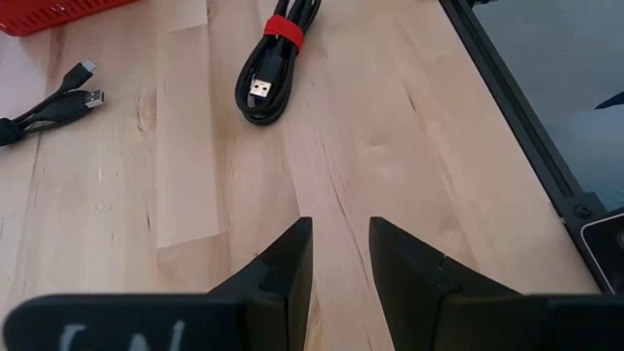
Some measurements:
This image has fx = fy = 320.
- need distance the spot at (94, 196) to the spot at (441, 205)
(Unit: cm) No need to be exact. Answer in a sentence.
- The vector from the spot at (94, 196) to the spot at (441, 205) has a length of 23 centimetres.
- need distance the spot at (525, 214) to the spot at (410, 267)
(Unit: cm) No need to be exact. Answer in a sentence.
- The vector from the spot at (525, 214) to the spot at (410, 267) has a length of 16 centimetres.
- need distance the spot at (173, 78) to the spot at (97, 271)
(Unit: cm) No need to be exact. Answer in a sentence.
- The vector from the spot at (173, 78) to the spot at (97, 271) has a length of 15 centimetres.
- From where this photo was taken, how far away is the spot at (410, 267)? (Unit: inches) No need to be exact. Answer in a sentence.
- From the lens, the spot at (410, 267) is about 3 inches away.
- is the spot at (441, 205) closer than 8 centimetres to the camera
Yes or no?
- No.
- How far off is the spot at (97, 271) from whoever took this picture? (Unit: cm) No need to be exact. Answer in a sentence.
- The range from the camera to the spot at (97, 271) is 19 centimetres.
